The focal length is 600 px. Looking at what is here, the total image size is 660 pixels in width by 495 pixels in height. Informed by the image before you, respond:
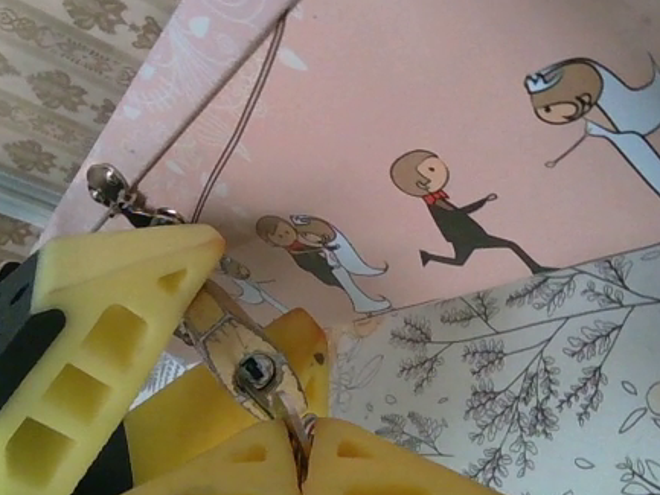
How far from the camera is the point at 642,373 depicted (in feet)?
0.53

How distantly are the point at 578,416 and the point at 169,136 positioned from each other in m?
0.13

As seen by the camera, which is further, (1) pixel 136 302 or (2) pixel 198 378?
(2) pixel 198 378

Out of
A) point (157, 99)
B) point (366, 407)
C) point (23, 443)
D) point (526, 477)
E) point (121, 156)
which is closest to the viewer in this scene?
point (23, 443)

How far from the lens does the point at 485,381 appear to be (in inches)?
8.04

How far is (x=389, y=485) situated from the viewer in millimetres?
73

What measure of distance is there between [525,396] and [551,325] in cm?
2.4

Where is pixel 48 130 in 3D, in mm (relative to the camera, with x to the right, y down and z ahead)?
(-368, -153, 749)

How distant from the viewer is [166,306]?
0.11 meters

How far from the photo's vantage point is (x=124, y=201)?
157 mm

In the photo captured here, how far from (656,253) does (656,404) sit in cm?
4.1

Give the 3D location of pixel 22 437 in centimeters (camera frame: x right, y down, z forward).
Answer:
(-5.3, 3.3, 10.0)

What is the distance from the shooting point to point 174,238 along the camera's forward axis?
0.12 metres

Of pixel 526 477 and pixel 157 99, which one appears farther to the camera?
pixel 526 477

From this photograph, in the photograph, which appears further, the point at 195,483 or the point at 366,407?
the point at 366,407

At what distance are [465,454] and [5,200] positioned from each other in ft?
2.66

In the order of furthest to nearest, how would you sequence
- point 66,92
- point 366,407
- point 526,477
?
point 66,92
point 366,407
point 526,477

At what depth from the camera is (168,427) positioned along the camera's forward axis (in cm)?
14.9

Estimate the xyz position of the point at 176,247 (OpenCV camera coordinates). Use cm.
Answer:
(-3.1, 0.0, 11.7)

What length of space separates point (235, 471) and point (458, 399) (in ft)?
0.49

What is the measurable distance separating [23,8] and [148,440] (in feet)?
2.00

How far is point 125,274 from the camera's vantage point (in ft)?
0.36

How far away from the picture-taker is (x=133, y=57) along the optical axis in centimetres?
65.0
